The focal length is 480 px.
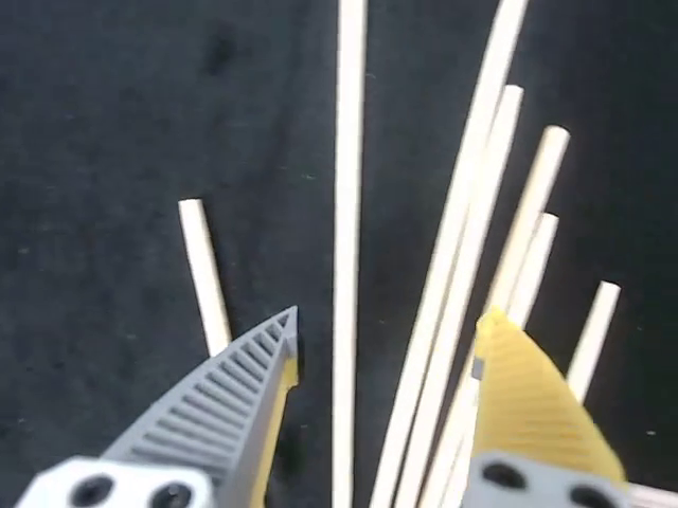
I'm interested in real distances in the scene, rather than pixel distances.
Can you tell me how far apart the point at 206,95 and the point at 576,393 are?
5.63 inches

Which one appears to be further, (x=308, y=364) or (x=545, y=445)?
(x=308, y=364)

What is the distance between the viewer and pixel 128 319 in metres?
0.149

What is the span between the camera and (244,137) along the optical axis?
140 mm

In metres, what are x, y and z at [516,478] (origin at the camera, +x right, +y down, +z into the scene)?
(0.029, 0.036, 0.075)

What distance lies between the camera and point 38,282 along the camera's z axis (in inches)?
5.81

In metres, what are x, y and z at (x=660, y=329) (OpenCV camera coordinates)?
(0.101, 0.025, 0.147)

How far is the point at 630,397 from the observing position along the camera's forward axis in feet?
0.492

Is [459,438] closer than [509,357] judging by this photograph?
No

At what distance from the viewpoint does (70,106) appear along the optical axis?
0.140 metres

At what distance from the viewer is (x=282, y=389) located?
11.2 centimetres

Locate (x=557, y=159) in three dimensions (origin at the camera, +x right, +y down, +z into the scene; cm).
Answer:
(6.6, -2.6, 14.0)

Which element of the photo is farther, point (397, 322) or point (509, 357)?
point (397, 322)

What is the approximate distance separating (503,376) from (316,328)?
0.201ft

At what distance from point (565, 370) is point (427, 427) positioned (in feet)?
0.150

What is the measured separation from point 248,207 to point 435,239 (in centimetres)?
5.7

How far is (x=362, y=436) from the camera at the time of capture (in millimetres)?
153

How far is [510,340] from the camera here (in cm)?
11.6

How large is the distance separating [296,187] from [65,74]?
7.3cm

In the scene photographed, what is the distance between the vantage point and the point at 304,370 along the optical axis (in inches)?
5.90

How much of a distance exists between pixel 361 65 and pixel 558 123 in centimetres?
5.9
